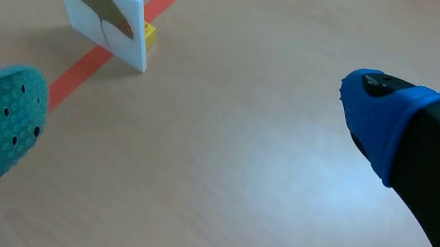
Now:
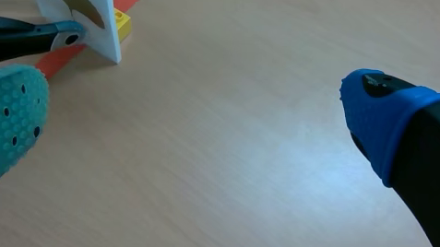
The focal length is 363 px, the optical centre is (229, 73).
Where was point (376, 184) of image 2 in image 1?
[389, 194]
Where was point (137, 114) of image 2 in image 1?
[160, 120]
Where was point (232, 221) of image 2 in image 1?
[249, 225]
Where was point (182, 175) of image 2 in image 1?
[201, 180]
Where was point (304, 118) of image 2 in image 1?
[320, 128]
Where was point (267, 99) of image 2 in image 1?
[284, 108]
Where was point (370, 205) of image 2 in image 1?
[382, 214]
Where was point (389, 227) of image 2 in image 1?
[401, 236]
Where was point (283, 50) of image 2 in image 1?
[300, 62]
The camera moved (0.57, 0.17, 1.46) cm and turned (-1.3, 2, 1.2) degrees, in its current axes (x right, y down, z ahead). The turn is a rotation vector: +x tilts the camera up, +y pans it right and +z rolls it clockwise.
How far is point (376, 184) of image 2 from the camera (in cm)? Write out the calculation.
Match in image 1: (389, 194)
Lens distortion: small
Without the rotation = (389, 194) rotated by (1.3, -2, -1.2) degrees = (375, 180)
Shift in y = 180 - 184 = -4 px, too small to triangulate
Depth ~ 29.6 cm
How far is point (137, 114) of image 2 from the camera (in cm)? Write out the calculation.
Match in image 1: (160, 120)
Lens distortion: small
Without the rotation = (160, 120) rotated by (1.3, -2, -1.2) degrees = (148, 114)
Shift in x = 148 - 137 = 11 px
Pixels from centre = 148 - 229 = -81 px
Depth = (focal length * move right - pixels from centre * move ahead) / shift = (363 * 0.57 - (-81) * 1.46) / 11 = (206.91 - (-118.26)) / 11 = 325.17 / 11 = 29.6 cm
